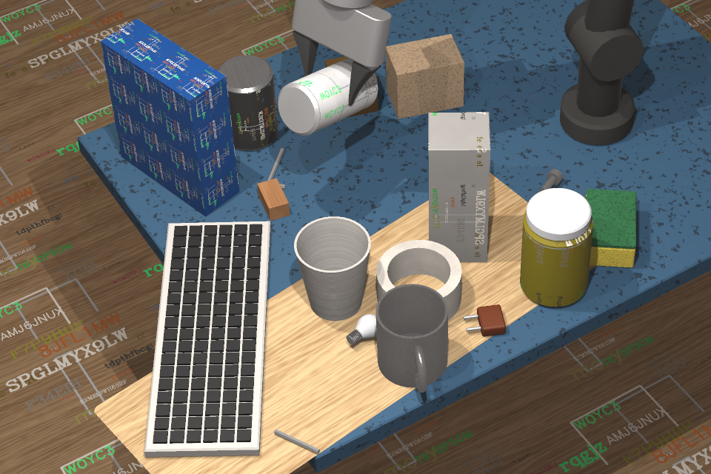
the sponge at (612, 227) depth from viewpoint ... 2.15 m
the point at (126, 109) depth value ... 2.24 m
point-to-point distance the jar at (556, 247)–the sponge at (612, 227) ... 0.14 m
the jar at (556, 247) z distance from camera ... 2.04 m
